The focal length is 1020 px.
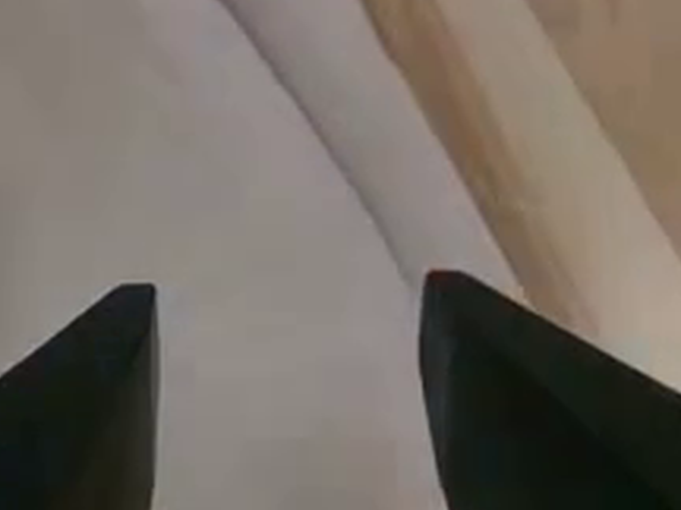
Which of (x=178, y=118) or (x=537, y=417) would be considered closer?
(x=537, y=417)

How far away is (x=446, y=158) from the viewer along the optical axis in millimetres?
155

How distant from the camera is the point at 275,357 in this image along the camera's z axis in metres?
0.164

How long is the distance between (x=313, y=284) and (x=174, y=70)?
0.130 ft

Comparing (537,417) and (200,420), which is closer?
(537,417)

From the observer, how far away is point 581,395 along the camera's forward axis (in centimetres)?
8.2

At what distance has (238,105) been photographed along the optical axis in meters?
0.155

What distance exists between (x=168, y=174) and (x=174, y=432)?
43mm

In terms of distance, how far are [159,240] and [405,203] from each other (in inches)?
1.53

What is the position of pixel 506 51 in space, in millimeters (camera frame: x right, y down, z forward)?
(23, -30, 151)

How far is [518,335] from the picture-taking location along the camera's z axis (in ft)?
0.307

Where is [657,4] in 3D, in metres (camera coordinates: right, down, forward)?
(0.044, -0.036, 0.148)

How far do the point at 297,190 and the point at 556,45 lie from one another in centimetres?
4.3

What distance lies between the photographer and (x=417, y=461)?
0.167 m

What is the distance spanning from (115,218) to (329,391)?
44 mm

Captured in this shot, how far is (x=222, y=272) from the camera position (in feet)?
0.528

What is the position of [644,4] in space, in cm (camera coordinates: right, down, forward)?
(4.2, -3.6, 14.8)

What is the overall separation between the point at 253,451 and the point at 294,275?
30 mm

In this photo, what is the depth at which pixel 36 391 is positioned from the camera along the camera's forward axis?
0.247 feet

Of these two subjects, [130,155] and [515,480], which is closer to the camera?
[515,480]

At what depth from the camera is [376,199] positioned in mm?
157
